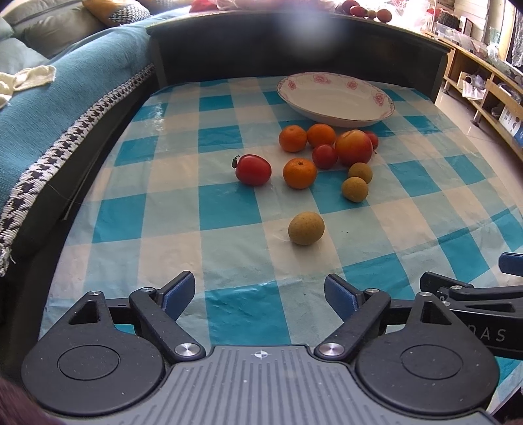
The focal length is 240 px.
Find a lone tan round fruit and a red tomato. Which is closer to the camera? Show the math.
Lone tan round fruit: at (306, 228), depth ≈ 19.0 cm
Red tomato: at (253, 170), depth ≈ 22.9 cm
Comparison: 19.0 < 22.9
Closer: lone tan round fruit
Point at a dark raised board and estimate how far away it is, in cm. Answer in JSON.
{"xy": [294, 49], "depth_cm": 37.5}
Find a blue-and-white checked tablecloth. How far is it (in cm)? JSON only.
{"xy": [225, 202], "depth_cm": 23.1}
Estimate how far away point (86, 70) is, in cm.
23.4
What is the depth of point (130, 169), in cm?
25.9
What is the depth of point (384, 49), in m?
0.356
